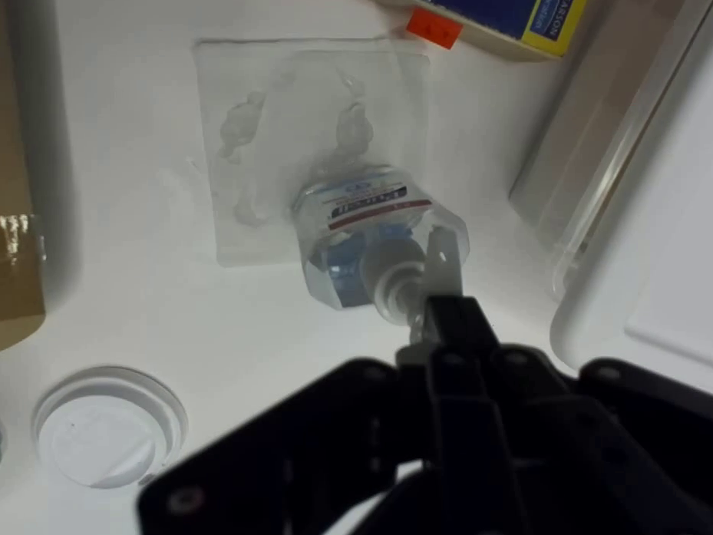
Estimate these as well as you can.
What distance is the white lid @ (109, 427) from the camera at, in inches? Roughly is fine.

About 14 in.

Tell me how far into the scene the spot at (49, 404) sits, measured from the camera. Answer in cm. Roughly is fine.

Close to 35 cm.

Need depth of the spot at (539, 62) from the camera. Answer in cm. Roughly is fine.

I'd say 32 cm.

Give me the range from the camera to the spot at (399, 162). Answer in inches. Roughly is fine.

Around 13 in.

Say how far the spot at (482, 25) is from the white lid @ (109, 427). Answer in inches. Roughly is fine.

Best guess: 12 in.

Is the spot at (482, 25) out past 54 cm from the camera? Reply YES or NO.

NO

